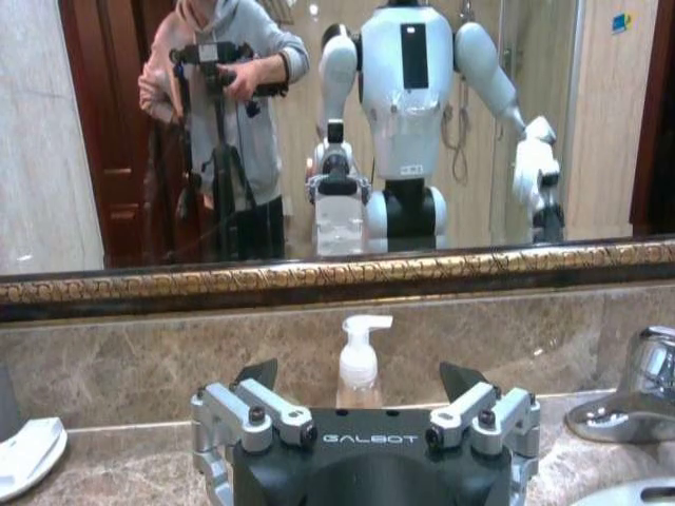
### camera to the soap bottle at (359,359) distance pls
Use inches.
13.0 in

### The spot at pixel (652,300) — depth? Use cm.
42.7 cm

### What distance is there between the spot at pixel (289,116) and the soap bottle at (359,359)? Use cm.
226.4 cm

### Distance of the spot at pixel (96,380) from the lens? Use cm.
43.5 cm

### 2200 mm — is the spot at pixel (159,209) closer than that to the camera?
yes

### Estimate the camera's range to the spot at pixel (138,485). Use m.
0.375 m

